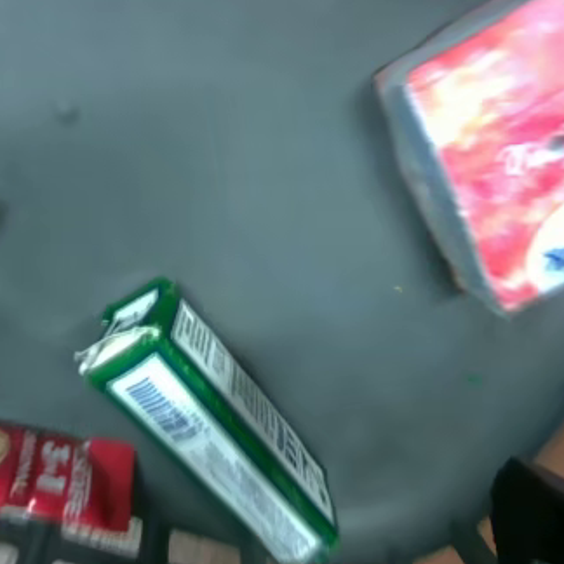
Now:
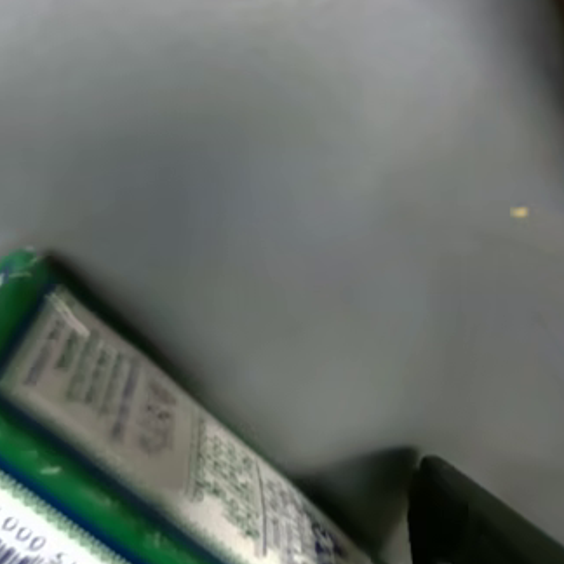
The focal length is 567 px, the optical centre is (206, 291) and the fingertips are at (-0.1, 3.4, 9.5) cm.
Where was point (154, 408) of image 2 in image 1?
[217, 354]
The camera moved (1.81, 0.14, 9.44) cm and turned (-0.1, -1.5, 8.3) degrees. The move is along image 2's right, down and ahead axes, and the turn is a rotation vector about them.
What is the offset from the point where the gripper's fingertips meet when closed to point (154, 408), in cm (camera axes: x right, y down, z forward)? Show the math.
Same point in image 1: (217, 354)
Lens distortion: small
Corrected for the turn = (217, 354) rotated by (0.1, 1.5, -8.3) degrees = (241, 350)
Disparity in x = 241 − 154 = 87 px
Pixels from centre = 241 − 206 = 35 px
Depth = (focal length × move right − pixels from centre × move ahead) ÷ disparity = (567 × 1.81 − 35 × 9.44) ÷ 87 = (1026.27 − 330.4) ÷ 87 = 695.87 ÷ 87 = 8.0 cm
Right of the camera = (x − centre x) × depth ÷ focal length = (154 − 206) × 8.0 ÷ 567 = -0.7 cm
Down from the camera = (y − centre y) × depth ÷ focal length = (408 − 291) × 8.0 ÷ 567 = 1.7 cm
From the fingertips = (right, down, depth) − fingertips = (-0.7, 1.7, 8.0) − (-0.1, 3.4, 9.5) = (-0.6, -1.7, -1.5) cm
Would the fingertips close on that exact spot? no
